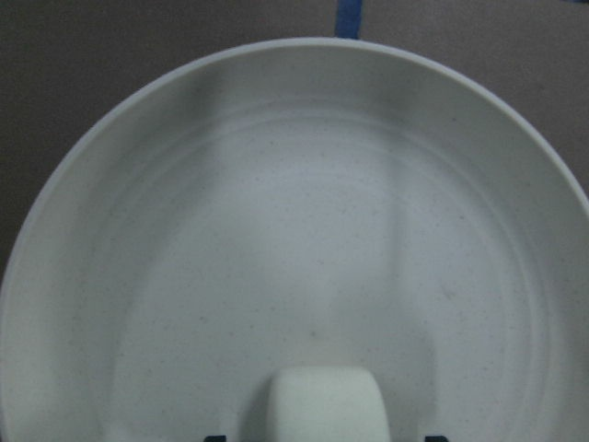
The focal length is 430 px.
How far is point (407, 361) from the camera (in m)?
0.16
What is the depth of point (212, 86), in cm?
14.7
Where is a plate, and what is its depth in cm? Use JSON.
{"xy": [304, 229], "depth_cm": 16.4}
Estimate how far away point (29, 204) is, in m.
0.16
